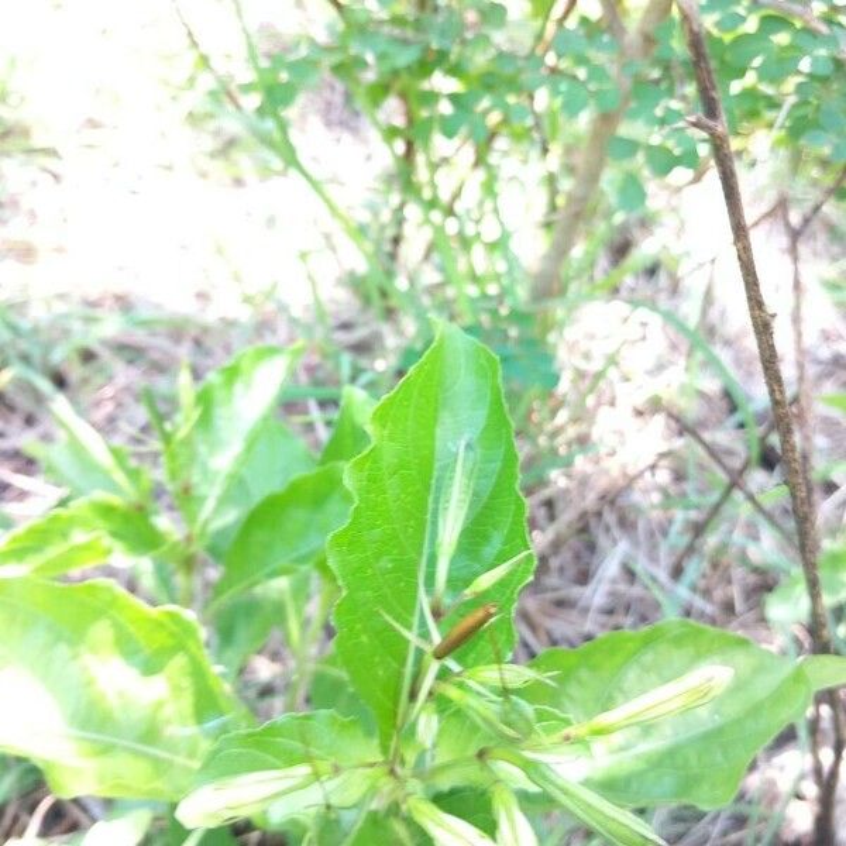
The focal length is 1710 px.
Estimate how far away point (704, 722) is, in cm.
34.1
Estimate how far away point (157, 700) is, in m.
0.340
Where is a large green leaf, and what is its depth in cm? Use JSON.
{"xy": [416, 512], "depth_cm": 32.1}
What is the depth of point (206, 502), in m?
0.406
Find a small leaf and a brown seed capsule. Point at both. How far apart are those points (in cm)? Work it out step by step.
Small leaf: at (676, 739), depth ≈ 34.0 cm
Brown seed capsule: at (464, 629), depth ≈ 27.2 cm
Gap across the image ≈ 5.3 cm
Depth gap = 34.0 - 27.2 = 6.8 cm
Total distance = √(gap across the image² + depth gap²) = √(5.3² + 6.8²) = 8.6 cm
